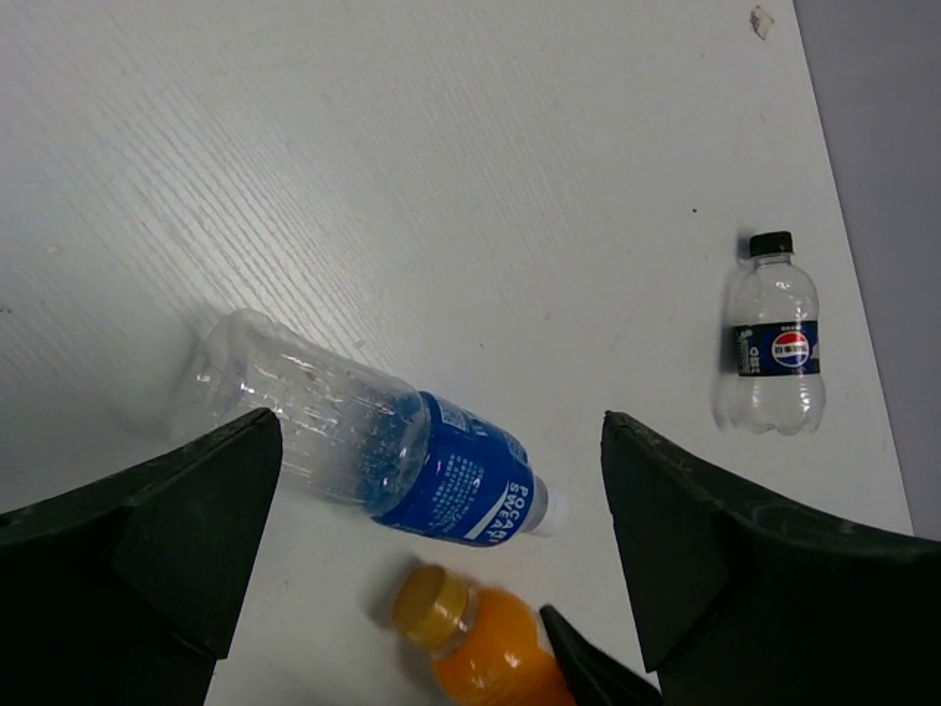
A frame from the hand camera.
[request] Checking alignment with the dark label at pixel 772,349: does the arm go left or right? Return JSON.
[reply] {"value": "right"}
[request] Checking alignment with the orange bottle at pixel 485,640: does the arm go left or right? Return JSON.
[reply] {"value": "right"}
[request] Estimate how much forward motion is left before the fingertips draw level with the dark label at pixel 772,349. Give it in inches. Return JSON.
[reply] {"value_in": 7.8}
